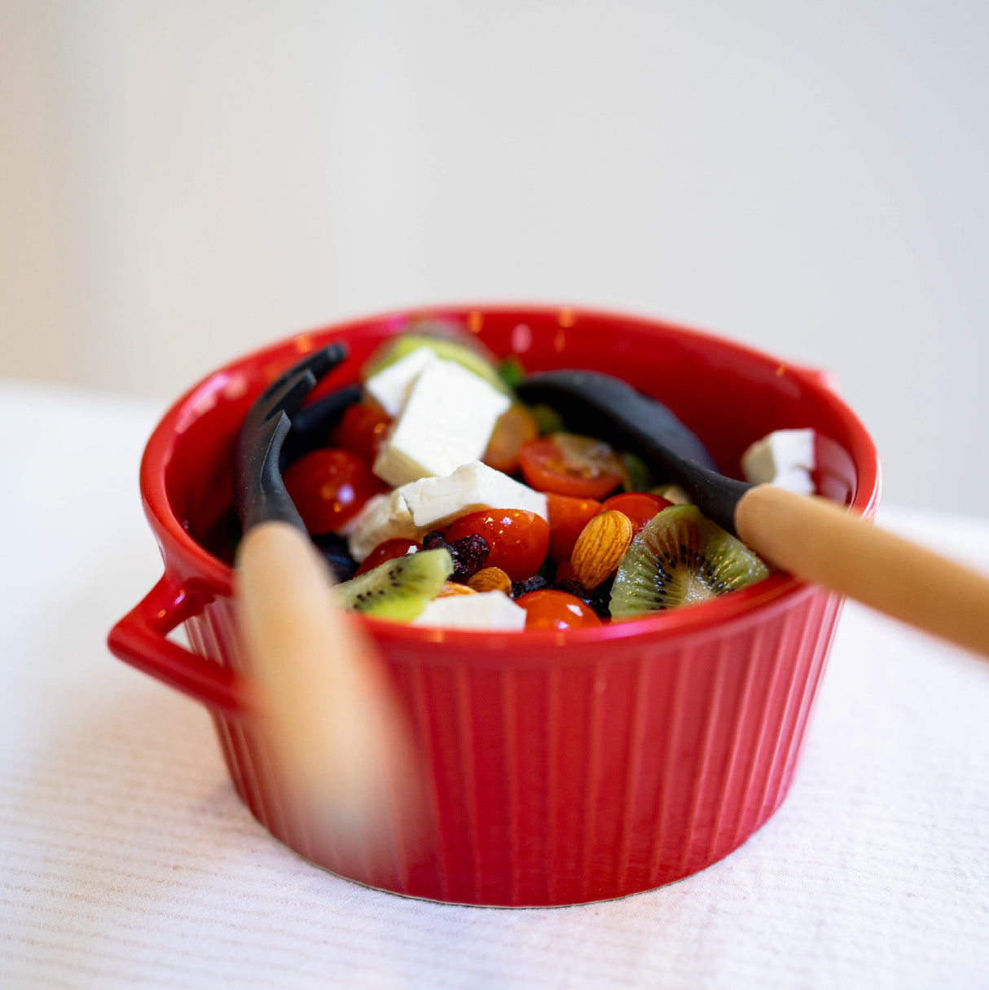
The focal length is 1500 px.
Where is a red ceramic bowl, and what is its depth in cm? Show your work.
Location: (538, 704)
Edges: (151, 591), (817, 686)
Span in the image = √((817 − 151)² + (686 − 591)²) = 673 px
Real span ≈ 18.4 cm
Depth = focal length × real span / span in the image = 1500 × 18.4 / 673 = 41.0 cm
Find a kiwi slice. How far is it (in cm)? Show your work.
Location: (680, 565)
Edges: (613, 586), (745, 547)
Span in the image = √((745 − 613)² + (586 − 547)²) = 138 px
Real span ≈ 4.0 cm
Depth = focal length × real span / span in the image = 1500 × 4.0 / 138 = 43.5 cm
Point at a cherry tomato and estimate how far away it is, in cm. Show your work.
Location: (507, 539)
Edges: (455, 520), (546, 553)
Span in the image = √((546 − 455)² + (553 − 520)²) = 97 px
Real span ≈ 2.9 cm
Depth = focal length × real span / span in the image = 1500 × 2.9 / 97 = 44.8 cm
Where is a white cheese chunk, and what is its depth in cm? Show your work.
Location: (468, 496)
Edges: (405, 500), (542, 492)
Span in the image = √((542 − 405)² + (500 − 492)²) = 137 px
Real span ≈ 4.1 cm
Depth = focal length × real span / span in the image = 1500 × 4.1 / 137 = 44.9 cm
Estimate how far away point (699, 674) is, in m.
0.39
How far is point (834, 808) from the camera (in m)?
0.46
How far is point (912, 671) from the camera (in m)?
0.52
